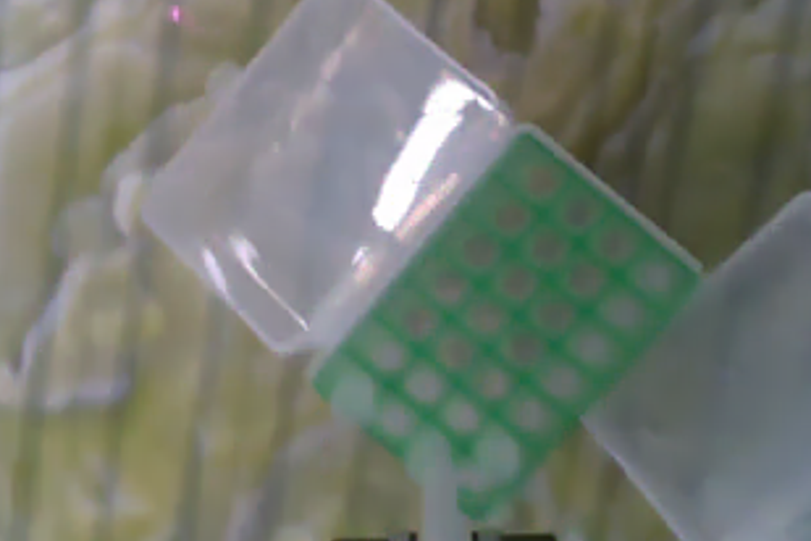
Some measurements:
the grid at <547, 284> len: 12 cm
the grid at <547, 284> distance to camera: 42 cm
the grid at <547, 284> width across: 8 cm
